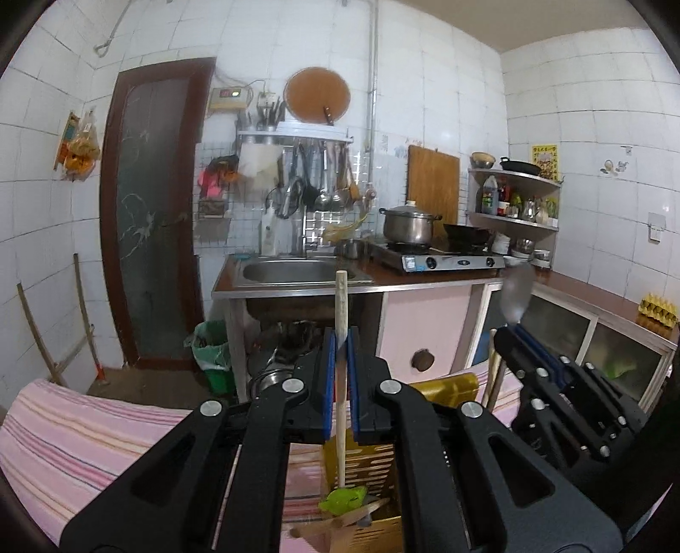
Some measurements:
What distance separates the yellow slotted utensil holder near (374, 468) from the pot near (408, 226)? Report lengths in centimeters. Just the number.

107.4

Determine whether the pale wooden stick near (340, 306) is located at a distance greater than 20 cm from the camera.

nope

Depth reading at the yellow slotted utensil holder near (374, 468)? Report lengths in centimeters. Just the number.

17.9

